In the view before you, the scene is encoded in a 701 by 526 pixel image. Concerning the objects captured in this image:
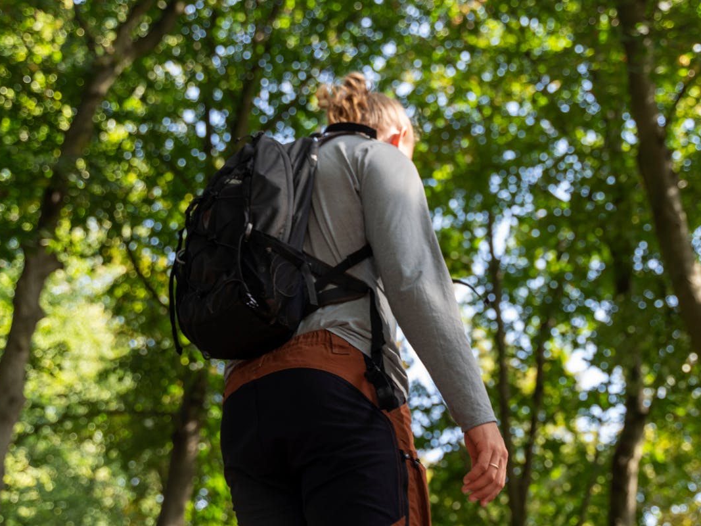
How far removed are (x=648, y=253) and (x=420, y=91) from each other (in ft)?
13.1

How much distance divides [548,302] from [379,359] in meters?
12.1

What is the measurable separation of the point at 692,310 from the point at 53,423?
9539 millimetres

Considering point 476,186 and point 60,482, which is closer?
point 476,186

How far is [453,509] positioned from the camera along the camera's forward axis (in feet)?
43.6

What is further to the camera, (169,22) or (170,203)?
(170,203)

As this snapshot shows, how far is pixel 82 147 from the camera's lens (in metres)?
9.41

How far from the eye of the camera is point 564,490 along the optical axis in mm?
14902

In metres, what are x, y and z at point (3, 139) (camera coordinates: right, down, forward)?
(-3.61, -1.29, 10.30)

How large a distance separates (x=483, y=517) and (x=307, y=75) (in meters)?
6.52

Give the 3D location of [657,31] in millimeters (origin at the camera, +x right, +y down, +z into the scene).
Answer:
(2778, -2094, 8617)

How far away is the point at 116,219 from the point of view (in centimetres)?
1069

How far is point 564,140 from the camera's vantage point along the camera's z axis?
13.6 meters

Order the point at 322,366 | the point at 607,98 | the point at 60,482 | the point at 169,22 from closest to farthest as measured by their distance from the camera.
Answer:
the point at 322,366
the point at 169,22
the point at 607,98
the point at 60,482

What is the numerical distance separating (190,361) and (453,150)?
4633mm

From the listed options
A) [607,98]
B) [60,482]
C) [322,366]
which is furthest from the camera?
[60,482]

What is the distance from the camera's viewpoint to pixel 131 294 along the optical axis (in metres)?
14.3

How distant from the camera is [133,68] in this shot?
12.4 m

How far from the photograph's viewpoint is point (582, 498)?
46.7 ft

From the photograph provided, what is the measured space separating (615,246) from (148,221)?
6.39 meters

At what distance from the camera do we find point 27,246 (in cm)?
879

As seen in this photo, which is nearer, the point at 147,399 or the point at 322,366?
the point at 322,366

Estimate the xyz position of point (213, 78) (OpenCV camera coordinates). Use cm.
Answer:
(-181, -245, 1297)
